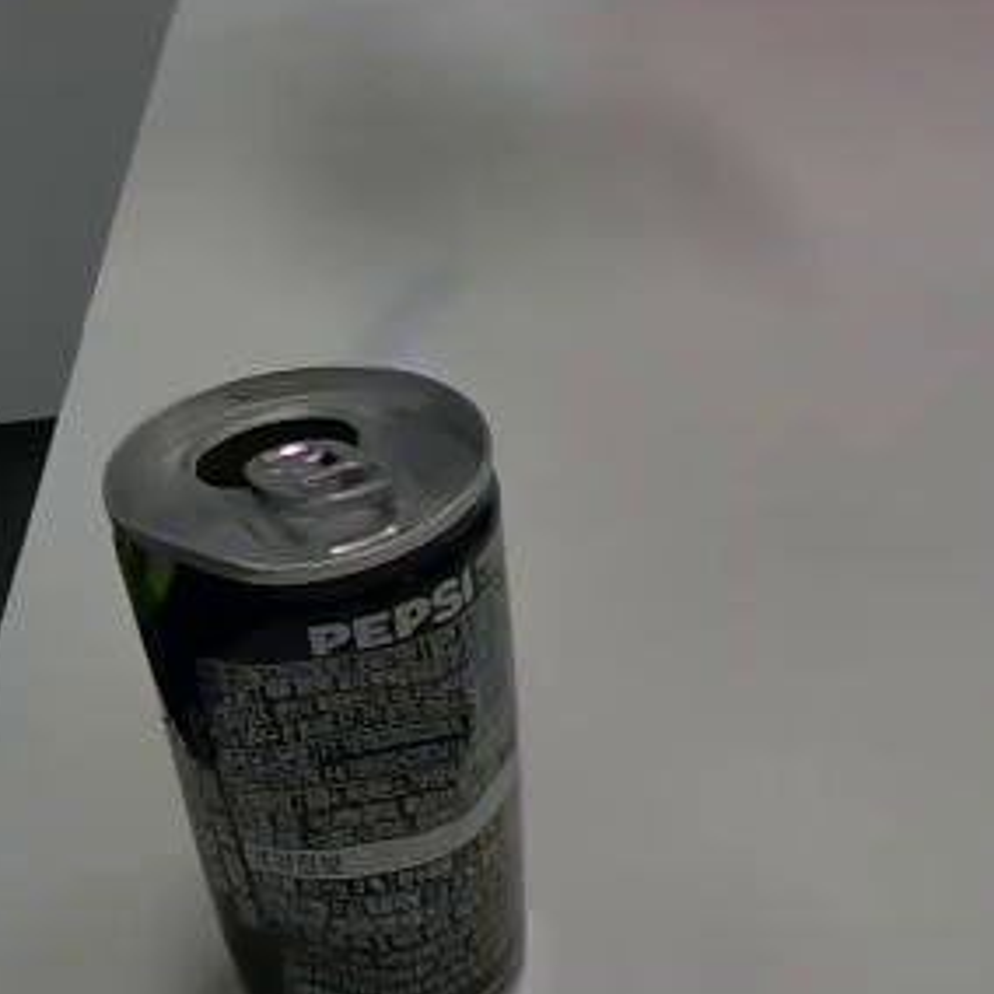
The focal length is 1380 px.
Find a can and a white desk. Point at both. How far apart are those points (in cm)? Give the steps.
Can: pixel (327, 712), depth ≈ 17.7 cm
White desk: pixel (827, 267), depth ≈ 45.1 cm
Gap in the image plane ≈ 19.8 cm
Depth gap = 45.1 − 17.7 = 27.4 cm
Straight-line distance = √(gap in the image plane² + depth gap²) = √(19.8² + 27.4²) = 33.8 cm
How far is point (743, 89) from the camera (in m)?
0.590
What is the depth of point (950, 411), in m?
0.377
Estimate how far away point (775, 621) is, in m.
0.307
